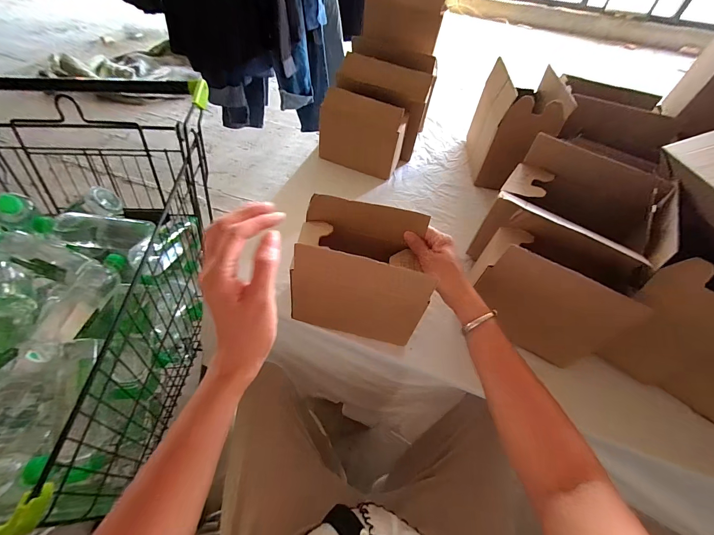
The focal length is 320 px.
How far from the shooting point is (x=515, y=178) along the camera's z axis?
1.920 ft

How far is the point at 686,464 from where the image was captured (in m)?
0.50

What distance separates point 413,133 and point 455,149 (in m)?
0.20

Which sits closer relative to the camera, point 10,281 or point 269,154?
point 10,281

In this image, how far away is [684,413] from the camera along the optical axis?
50.9cm

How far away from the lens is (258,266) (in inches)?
10.79

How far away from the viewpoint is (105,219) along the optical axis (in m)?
0.66

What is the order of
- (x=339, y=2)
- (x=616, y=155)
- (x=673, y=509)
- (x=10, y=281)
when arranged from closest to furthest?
(x=10, y=281), (x=616, y=155), (x=673, y=509), (x=339, y=2)

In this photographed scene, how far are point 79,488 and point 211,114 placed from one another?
2.39 meters

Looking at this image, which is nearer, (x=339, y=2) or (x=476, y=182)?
(x=476, y=182)

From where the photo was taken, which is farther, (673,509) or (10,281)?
(673,509)

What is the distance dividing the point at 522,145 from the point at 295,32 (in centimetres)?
117.5

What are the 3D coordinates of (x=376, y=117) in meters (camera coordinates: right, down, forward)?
(0.045, -0.341, 0.719)

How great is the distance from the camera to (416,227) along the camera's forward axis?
487 mm

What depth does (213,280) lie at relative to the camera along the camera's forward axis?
0.26 meters

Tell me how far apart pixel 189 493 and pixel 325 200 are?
1.232 ft

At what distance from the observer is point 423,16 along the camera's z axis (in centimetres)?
75.0

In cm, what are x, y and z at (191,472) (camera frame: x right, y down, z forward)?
(-14.6, 18.1, 28.1)

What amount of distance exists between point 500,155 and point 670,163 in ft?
0.97

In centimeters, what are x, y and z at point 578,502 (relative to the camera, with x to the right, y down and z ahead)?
(20.3, 21.6, 29.2)

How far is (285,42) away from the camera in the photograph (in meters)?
1.33

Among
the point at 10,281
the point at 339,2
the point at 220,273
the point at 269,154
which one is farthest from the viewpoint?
the point at 269,154

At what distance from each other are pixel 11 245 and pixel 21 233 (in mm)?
29
